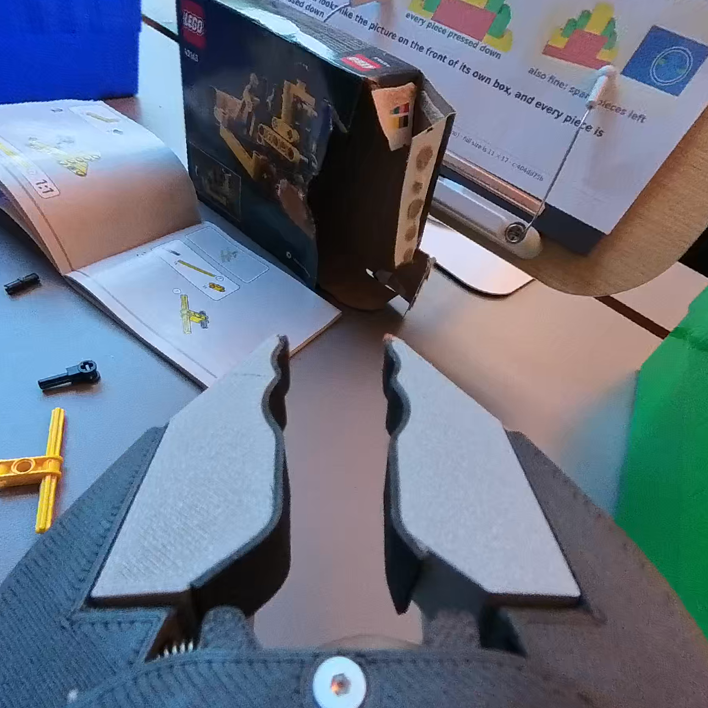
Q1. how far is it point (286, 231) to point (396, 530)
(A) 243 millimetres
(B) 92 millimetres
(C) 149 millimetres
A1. A

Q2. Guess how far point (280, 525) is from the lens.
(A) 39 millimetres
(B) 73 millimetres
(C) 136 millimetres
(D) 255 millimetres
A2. B

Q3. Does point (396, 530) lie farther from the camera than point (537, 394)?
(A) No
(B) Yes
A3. A

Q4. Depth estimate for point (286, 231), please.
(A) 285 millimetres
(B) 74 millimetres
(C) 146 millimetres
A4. A

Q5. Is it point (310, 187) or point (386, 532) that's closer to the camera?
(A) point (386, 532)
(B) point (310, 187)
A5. A

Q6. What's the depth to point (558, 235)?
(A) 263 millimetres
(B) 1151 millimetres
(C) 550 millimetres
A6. A

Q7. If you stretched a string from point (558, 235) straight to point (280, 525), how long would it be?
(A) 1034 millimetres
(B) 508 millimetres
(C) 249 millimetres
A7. C

